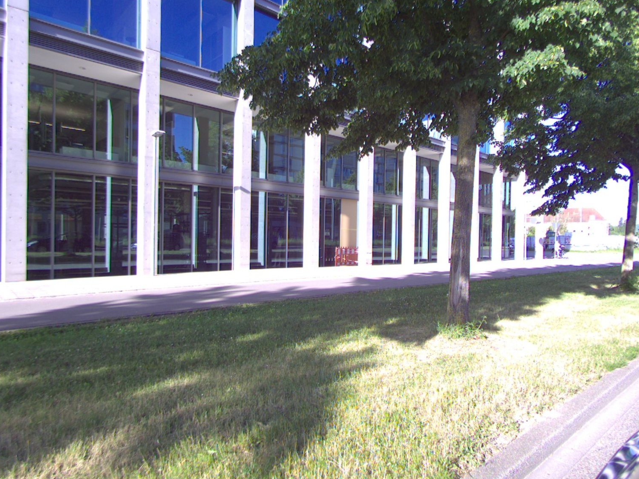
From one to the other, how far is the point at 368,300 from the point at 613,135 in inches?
326

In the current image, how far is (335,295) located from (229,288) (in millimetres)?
2928

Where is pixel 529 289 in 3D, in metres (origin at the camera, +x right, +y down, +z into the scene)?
(6.08, 1.41, 12.62)

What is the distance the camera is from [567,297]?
11.0m

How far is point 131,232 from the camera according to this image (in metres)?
15.2

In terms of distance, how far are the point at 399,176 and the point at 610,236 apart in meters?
45.6

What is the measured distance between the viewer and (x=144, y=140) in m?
13.5

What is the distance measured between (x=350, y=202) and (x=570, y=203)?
1099 centimetres

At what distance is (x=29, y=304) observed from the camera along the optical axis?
27.0ft

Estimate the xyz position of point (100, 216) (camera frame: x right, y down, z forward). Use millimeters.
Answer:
(-7744, -791, 14513)

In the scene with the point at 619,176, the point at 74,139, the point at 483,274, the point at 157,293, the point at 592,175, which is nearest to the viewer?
the point at 157,293

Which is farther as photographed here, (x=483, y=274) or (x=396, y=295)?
(x=483, y=274)

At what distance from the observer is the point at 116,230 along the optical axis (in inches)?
643

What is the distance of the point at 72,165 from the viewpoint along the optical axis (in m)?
13.7

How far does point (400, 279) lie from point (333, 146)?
24.4ft

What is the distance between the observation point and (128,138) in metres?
15.2

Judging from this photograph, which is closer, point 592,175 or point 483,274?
point 592,175

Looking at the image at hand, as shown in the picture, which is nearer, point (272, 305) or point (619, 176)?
point (272, 305)

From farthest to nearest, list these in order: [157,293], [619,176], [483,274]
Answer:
[483,274]
[619,176]
[157,293]

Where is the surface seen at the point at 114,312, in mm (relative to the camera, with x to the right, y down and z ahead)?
(-3858, 1319, 7754)

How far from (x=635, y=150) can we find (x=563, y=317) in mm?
8167

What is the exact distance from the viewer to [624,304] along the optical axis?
948cm

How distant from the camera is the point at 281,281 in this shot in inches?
520
